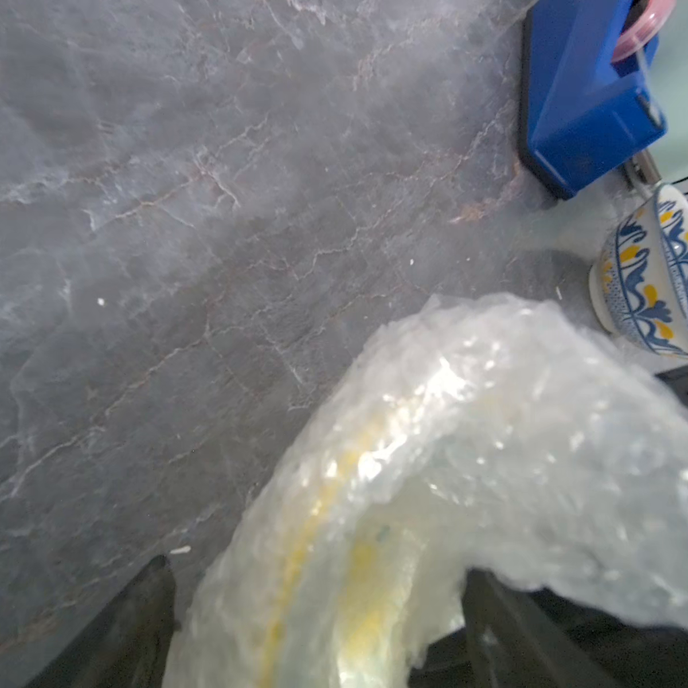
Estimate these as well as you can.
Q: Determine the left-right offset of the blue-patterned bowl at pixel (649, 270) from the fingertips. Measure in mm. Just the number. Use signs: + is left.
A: -208
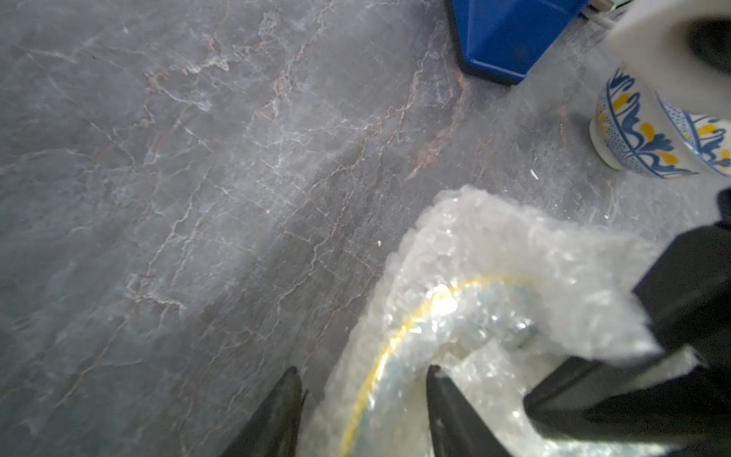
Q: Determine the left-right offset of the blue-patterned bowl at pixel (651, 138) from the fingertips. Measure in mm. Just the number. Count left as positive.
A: -210
